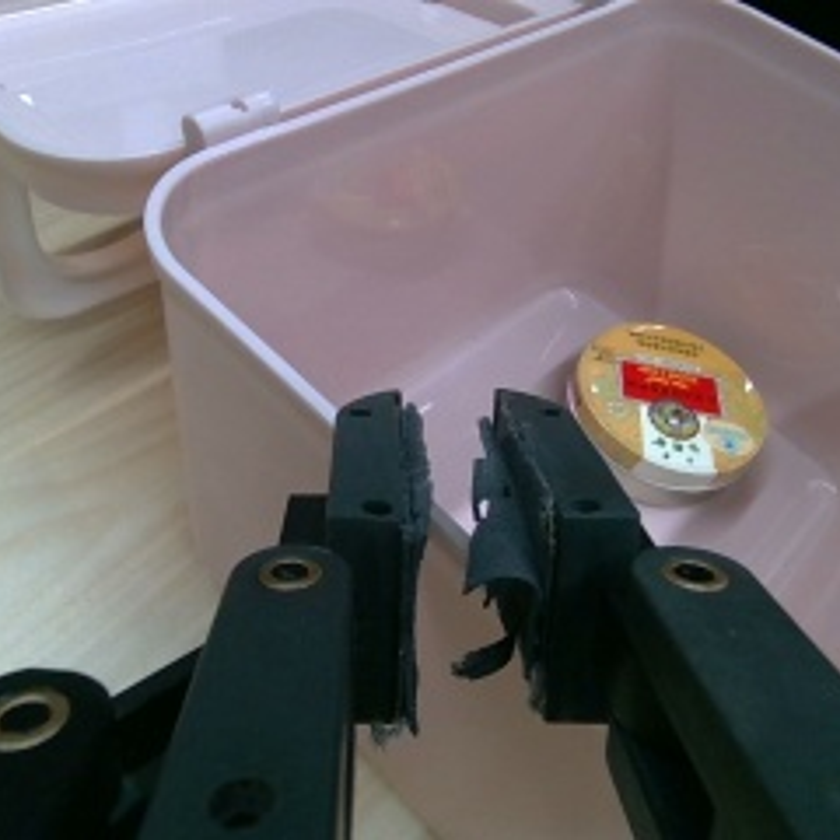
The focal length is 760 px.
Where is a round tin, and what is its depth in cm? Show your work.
Pixel: (666, 400)
Opposite edges: (615, 329), (722, 484)
Apparent size = √((722 - 615)² + (484 - 329)²) = 188 px
True size ≈ 6.9 cm
Distance from the camera = focal length · true size / apparent size = 760 · 6.9 / 188 = 27.9 cm
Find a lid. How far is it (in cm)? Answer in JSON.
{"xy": [92, 78], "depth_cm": 24.2}
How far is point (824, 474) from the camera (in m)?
0.287
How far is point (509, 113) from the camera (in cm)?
22.1
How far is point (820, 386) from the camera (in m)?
0.276
